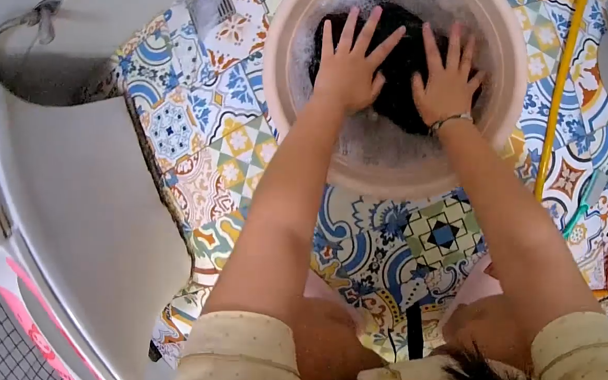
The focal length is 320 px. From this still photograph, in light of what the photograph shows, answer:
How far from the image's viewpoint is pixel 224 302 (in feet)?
0.83

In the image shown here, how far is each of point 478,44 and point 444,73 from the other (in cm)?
9.7

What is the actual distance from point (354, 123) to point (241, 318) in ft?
1.20

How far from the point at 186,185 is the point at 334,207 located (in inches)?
14.00

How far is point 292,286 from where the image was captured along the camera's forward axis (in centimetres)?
27.0

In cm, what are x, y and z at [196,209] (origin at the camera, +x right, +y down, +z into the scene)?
(-26.2, 4.9, 74.2)

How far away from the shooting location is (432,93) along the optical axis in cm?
41.3

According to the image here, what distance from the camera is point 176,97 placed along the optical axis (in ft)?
2.18

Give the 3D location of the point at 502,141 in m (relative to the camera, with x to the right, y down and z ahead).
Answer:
(0.294, -0.071, 0.409)

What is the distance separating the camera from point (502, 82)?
400 mm

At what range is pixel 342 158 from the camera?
52.7 centimetres

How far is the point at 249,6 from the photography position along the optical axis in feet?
1.86

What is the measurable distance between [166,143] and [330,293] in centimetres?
50.7

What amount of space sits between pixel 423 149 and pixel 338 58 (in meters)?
0.20

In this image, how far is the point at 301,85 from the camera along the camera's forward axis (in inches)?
19.53

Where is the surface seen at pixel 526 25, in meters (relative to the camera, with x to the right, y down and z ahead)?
(0.407, -0.317, 0.441)

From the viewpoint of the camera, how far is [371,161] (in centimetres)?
52.2
